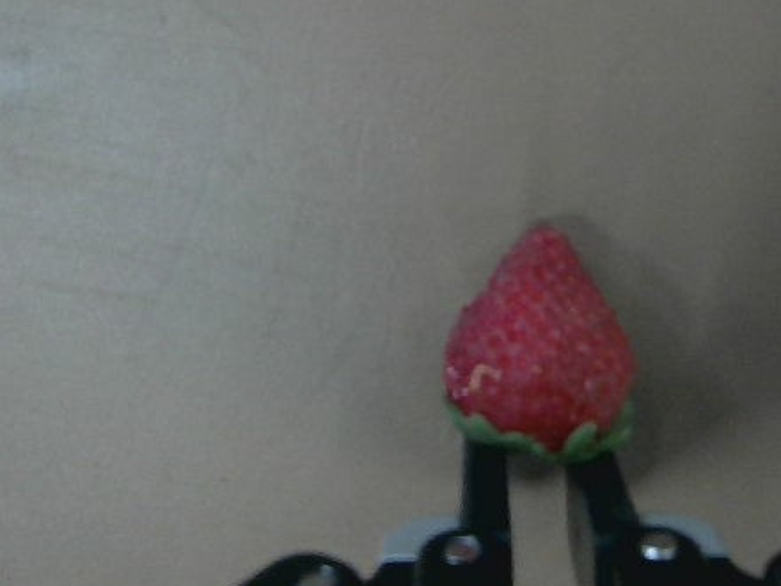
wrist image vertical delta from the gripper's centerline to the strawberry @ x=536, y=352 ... 0.034 metres up.
